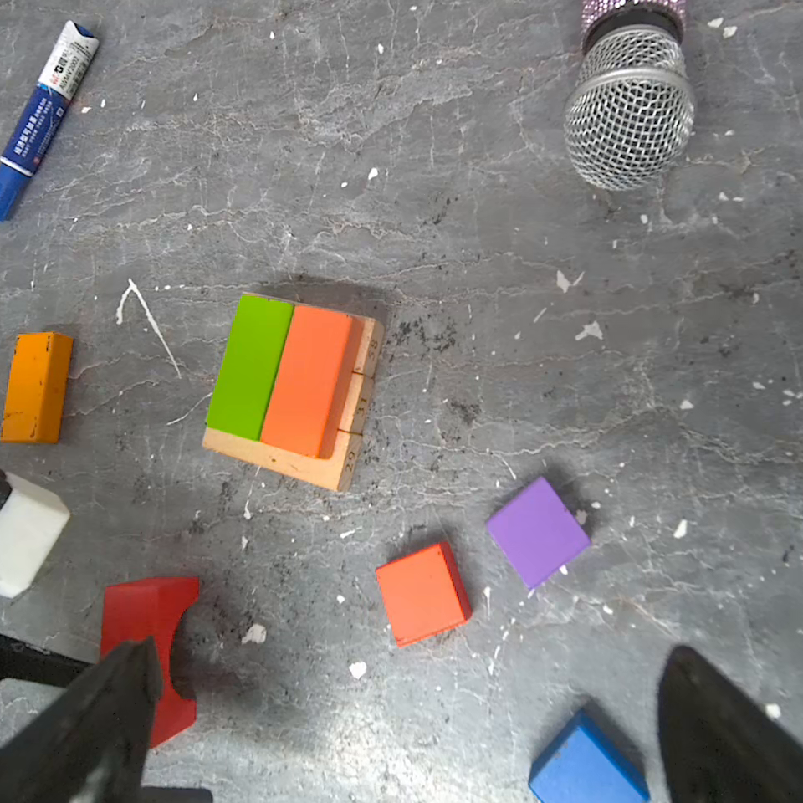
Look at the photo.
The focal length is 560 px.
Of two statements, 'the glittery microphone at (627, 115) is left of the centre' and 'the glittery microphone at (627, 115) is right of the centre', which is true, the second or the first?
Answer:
the second
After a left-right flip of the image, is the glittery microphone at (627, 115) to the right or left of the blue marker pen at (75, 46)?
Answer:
left
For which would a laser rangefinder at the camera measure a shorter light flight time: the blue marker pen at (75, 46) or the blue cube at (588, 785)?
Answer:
the blue cube
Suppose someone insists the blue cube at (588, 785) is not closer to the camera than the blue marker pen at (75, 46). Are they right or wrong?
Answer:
wrong
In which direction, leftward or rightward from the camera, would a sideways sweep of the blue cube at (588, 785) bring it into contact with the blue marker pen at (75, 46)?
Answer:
leftward
